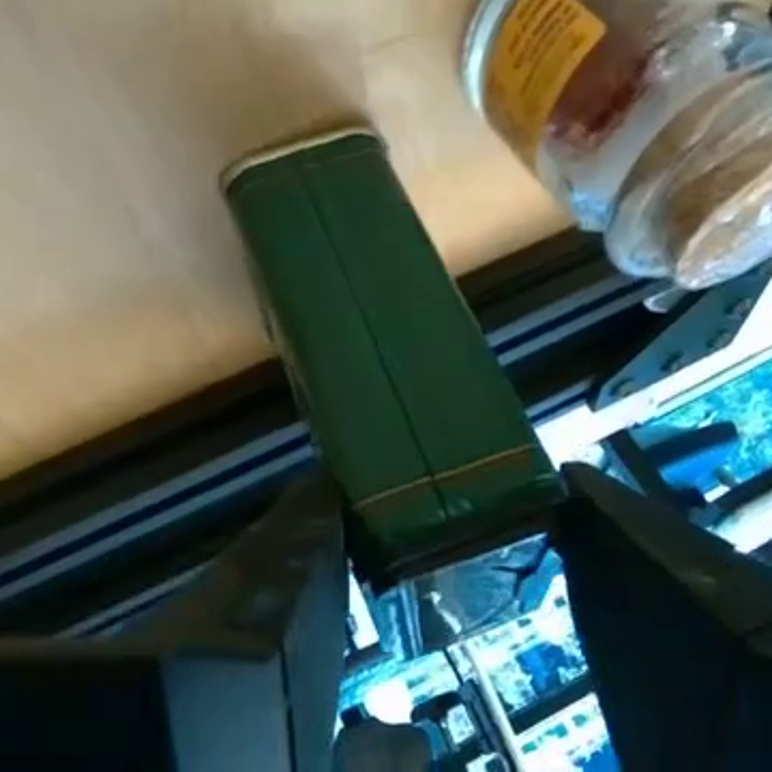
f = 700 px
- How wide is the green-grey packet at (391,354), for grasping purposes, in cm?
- Around 3.0 cm.
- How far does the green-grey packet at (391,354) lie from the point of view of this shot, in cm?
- Around 10.6 cm.
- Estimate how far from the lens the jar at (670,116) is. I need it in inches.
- Around 4.2 in.
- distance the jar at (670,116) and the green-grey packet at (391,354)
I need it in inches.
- Around 2.2 in.
